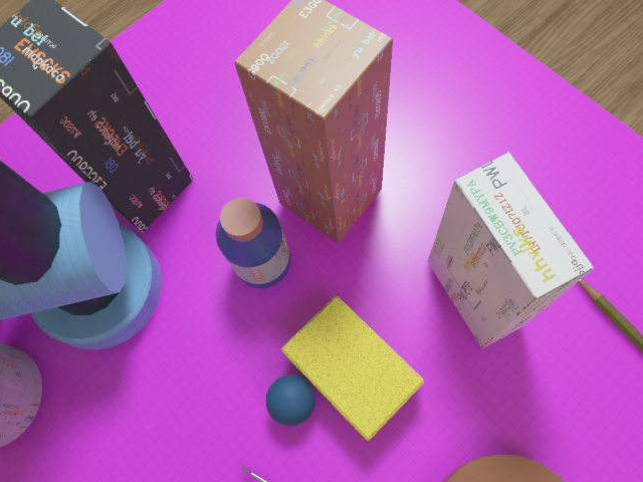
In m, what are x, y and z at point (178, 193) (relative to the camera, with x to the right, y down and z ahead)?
(-0.135, -0.045, 0.564)

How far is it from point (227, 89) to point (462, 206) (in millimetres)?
316

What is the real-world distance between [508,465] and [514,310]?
137mm

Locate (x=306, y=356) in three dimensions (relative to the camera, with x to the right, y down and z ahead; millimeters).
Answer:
(-11, 90, 469)

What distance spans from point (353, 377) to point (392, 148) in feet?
0.739

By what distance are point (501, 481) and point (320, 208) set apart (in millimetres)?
247

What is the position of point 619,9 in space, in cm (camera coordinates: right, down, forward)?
(82.9, -64.5, 168.7)

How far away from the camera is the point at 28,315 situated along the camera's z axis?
53.7 centimetres

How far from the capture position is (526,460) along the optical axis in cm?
44.9

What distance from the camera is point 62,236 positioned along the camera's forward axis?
399 mm

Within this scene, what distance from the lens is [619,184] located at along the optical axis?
21.41 inches

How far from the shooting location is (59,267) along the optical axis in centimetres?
40.2

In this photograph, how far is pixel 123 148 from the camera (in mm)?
457

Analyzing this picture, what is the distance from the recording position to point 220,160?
0.578 meters

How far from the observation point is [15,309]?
42.1cm

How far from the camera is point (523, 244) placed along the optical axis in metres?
0.357
